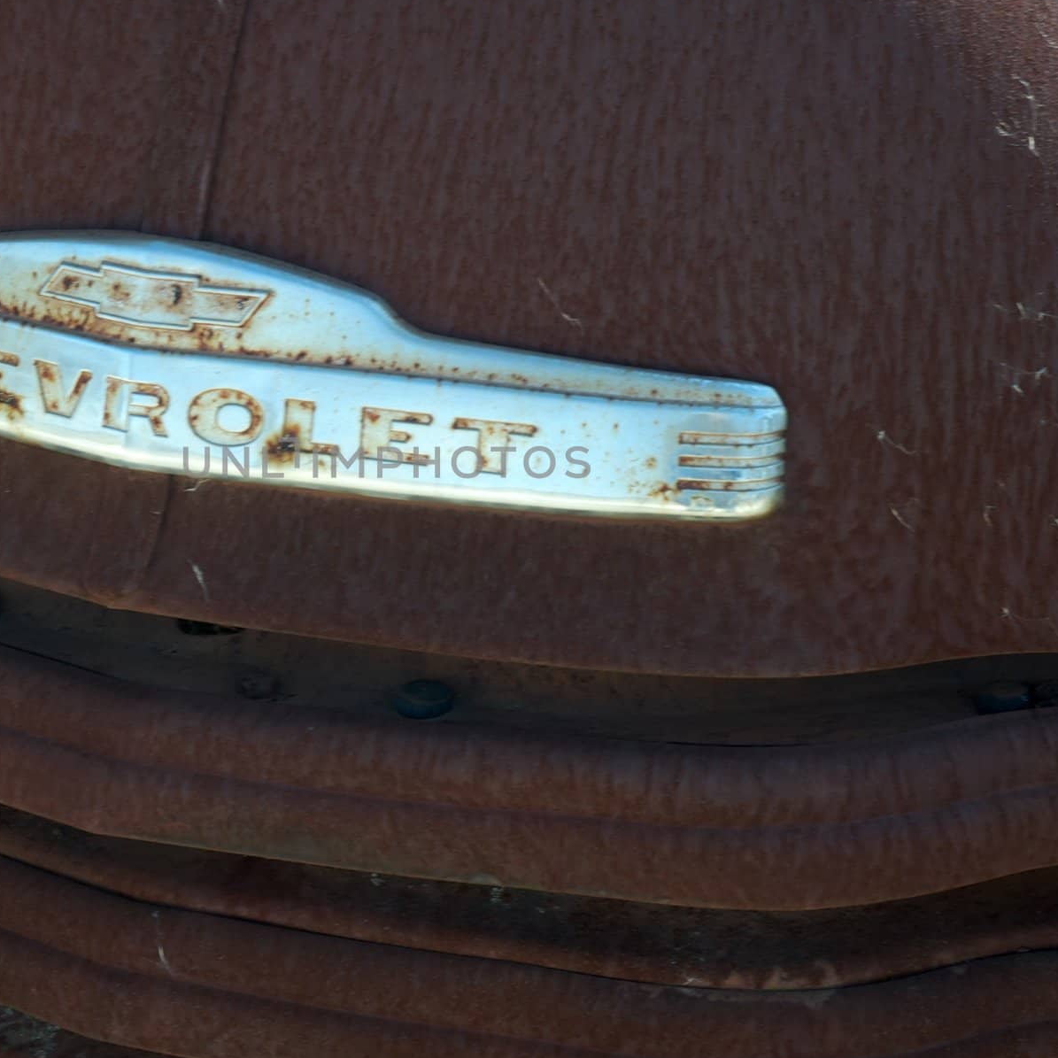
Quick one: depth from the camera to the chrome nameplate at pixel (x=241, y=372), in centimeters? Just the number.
107
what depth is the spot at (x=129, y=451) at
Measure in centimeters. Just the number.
108
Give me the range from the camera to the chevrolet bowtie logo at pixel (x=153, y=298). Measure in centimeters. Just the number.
108
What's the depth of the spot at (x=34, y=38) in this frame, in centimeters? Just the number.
113
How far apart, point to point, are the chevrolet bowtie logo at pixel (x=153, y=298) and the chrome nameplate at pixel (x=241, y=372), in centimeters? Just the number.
5
